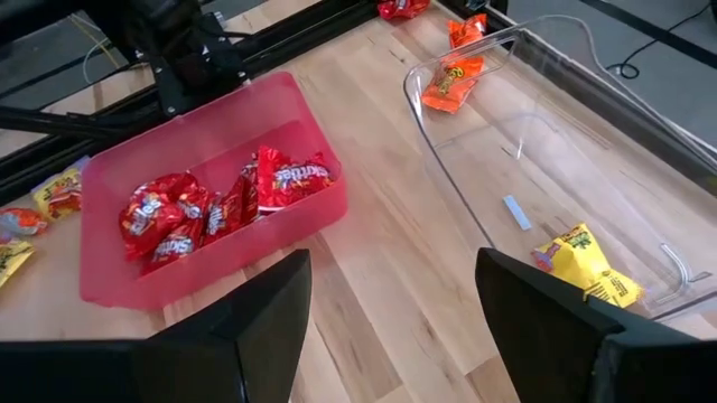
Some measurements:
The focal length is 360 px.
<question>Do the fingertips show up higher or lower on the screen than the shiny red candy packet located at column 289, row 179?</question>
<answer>lower</answer>
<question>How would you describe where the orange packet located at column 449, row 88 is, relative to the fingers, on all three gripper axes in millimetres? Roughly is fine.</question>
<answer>87 mm right / 30 mm up / 350 mm forward</answer>
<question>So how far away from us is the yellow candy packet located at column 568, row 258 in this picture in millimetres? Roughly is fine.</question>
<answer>286 mm</answer>
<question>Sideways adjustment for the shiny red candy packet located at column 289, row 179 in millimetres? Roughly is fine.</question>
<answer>92 mm left</answer>
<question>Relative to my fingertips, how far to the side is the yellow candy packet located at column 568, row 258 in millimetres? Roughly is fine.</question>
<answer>150 mm right</answer>
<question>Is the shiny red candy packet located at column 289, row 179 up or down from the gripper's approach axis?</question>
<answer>down</answer>
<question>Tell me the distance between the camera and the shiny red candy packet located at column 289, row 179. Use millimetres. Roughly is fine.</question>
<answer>384 mm</answer>
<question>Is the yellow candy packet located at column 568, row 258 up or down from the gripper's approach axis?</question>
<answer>down</answer>
